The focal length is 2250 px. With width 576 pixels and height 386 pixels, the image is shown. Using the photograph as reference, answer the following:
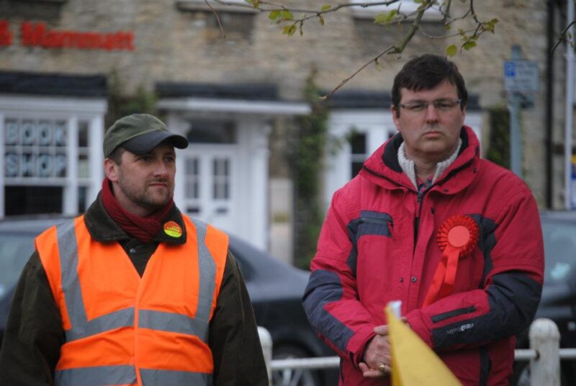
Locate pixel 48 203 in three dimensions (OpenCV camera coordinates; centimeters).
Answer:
(-357, 16, 3359)

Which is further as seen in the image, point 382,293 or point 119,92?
point 119,92

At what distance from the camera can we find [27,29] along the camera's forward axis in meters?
33.2

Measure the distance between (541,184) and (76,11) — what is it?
1107 centimetres

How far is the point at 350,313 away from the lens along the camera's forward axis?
7.59m

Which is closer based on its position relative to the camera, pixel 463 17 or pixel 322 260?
pixel 322 260

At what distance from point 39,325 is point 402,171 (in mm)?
1408

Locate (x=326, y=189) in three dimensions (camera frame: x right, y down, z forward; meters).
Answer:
(0.65, -0.05, 37.87)

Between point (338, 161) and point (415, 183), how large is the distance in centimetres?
2998

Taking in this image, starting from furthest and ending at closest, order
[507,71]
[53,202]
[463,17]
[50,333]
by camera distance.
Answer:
[53,202] > [507,71] > [463,17] > [50,333]

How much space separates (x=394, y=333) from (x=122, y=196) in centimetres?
183

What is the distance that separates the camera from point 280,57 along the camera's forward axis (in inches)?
1452

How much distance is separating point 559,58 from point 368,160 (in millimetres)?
33025

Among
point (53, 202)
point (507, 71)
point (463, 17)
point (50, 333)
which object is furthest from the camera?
point (53, 202)

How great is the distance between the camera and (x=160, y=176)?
8.05 m

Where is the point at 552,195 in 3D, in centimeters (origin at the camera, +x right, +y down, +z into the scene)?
(482, 5, 4103)

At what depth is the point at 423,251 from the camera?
760 cm

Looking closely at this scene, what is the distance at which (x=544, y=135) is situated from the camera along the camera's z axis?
41250 mm

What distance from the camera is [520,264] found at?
24.6 ft

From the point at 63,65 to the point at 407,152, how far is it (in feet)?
85.6

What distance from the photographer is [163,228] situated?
7984mm

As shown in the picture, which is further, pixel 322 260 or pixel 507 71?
pixel 507 71

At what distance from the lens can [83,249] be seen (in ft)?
25.7
